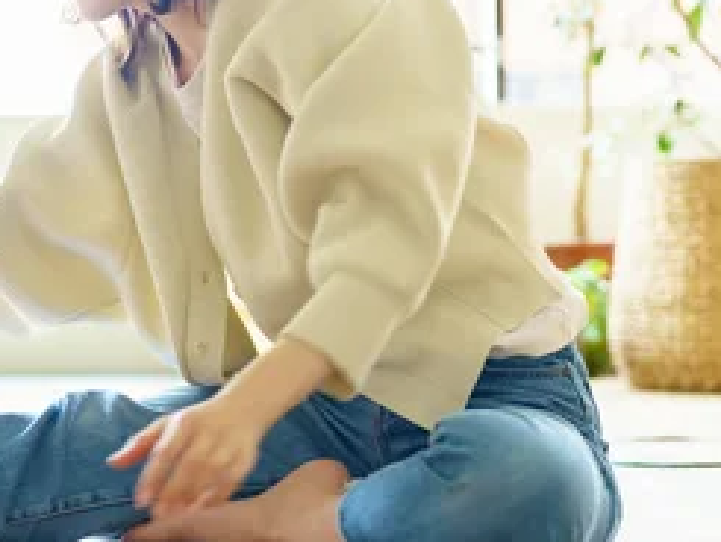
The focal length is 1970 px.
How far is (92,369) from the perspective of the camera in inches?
177

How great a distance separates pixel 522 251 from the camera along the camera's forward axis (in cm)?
169

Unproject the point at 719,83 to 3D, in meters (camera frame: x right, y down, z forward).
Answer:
(0.86, -0.45, 4.75)

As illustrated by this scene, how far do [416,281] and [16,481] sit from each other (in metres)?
0.53

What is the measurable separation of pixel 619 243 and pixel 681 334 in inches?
10.9

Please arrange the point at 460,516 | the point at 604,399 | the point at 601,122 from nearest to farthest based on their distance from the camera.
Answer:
the point at 460,516
the point at 604,399
the point at 601,122

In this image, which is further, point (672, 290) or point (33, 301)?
point (672, 290)

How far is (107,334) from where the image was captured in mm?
4491

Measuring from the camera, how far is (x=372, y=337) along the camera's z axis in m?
1.38

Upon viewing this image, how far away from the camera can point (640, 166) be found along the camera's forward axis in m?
4.06

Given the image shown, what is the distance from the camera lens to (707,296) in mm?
3902

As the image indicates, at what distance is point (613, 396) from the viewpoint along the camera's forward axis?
382 cm

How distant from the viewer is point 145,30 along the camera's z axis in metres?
1.81

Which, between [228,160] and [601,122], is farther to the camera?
[601,122]

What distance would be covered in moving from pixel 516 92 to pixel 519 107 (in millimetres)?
193

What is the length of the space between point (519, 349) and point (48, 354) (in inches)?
113

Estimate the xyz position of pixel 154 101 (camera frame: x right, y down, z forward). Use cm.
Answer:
(-19, -16, 181)

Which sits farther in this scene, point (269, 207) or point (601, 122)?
point (601, 122)

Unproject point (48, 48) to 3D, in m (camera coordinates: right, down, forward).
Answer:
(-0.75, -0.54, 4.72)

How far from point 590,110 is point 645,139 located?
20 cm

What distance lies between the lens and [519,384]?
5.67ft

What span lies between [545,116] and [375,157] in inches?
124

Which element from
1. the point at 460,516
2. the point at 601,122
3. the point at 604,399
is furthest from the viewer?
the point at 601,122
